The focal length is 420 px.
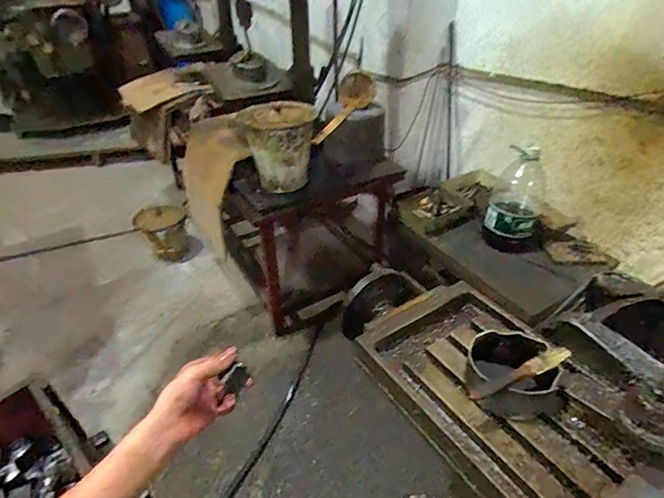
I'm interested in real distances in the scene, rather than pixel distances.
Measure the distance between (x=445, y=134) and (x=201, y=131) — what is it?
1236mm

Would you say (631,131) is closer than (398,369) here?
No

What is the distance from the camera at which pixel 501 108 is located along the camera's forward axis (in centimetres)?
192.9

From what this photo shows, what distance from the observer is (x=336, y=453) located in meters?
1.38

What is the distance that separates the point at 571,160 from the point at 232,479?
5.614ft

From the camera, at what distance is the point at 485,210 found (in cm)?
156.0

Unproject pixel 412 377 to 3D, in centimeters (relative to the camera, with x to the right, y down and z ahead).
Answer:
(11.5, 18.2, 59.2)

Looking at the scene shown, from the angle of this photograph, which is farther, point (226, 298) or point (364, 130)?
point (226, 298)

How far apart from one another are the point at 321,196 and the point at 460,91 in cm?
99.2

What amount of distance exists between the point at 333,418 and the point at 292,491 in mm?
279

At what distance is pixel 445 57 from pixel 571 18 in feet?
1.95

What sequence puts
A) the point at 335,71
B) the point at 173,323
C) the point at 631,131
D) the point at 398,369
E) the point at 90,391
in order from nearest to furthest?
1. the point at 398,369
2. the point at 631,131
3. the point at 90,391
4. the point at 173,323
5. the point at 335,71

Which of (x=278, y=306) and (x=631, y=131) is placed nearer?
(x=631, y=131)

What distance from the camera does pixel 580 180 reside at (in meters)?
1.67

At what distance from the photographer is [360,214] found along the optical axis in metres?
2.72

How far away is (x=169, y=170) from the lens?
238.8 centimetres

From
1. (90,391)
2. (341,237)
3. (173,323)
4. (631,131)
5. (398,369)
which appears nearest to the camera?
(398,369)

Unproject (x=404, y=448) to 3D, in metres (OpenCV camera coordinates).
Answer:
(0.236, 0.648, 1.356)

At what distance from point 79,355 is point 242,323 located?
64.6cm

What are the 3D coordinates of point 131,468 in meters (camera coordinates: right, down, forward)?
(-0.203, 0.222, 0.423)

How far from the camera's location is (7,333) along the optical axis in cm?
201.3

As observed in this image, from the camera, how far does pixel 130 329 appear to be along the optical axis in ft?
6.27

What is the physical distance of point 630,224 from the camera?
153.3 centimetres
